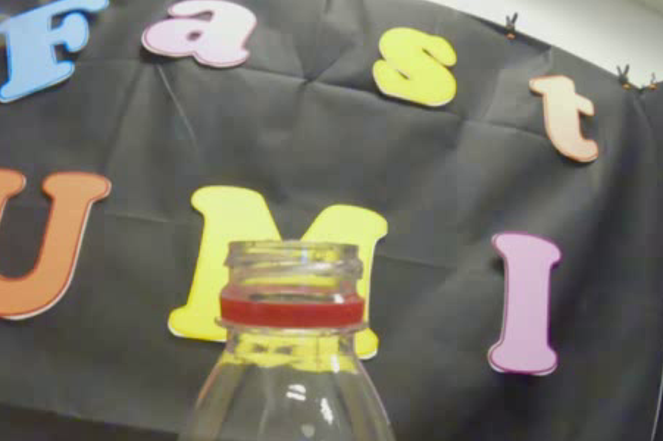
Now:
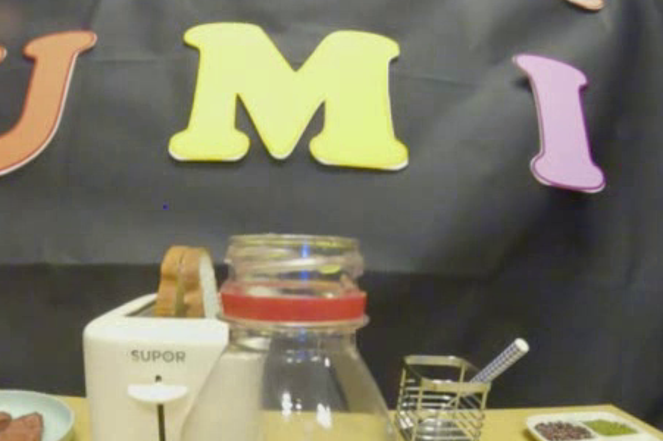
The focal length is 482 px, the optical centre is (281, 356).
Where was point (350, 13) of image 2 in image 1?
[348, 180]
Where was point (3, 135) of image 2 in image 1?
[20, 278]
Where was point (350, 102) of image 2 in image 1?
hidden
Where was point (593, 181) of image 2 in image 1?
[545, 364]
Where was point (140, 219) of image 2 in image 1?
[142, 387]
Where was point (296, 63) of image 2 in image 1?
[291, 244]
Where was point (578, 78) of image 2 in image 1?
[552, 254]
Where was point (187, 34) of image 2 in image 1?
[194, 196]
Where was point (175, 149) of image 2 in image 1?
[174, 325]
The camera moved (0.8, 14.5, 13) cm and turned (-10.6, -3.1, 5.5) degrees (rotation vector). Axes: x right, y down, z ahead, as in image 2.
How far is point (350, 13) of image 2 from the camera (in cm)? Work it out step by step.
Same point in image 1: (348, 180)
Lens distortion: too large to triangulate
Depth ≈ 58.3 cm
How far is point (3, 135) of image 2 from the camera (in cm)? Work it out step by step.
Same point in image 1: (20, 278)
Lens distortion: too large to triangulate
Depth ≈ 57.0 cm
